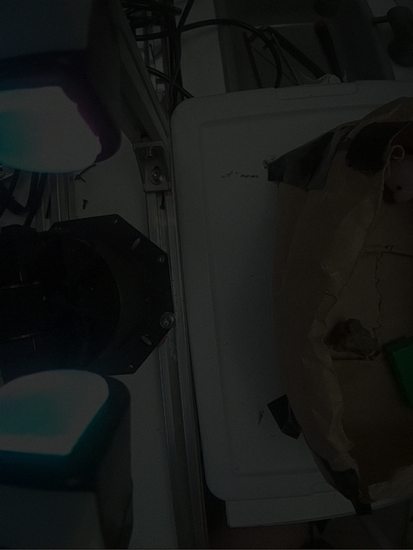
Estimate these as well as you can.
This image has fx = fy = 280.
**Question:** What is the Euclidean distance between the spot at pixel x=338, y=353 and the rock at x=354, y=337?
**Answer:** 0.020 m

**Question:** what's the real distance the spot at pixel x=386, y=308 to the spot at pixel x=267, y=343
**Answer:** 0.108 m

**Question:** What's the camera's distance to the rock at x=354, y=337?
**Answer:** 0.231 m

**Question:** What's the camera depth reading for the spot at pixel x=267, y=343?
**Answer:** 0.253 m

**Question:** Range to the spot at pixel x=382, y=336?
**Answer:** 0.238 m

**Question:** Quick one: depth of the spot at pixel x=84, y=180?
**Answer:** 0.272 m

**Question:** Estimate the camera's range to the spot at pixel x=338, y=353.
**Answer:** 0.238 m

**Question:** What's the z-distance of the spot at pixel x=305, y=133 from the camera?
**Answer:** 0.252 m

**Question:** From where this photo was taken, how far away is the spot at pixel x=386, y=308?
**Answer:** 0.238 m

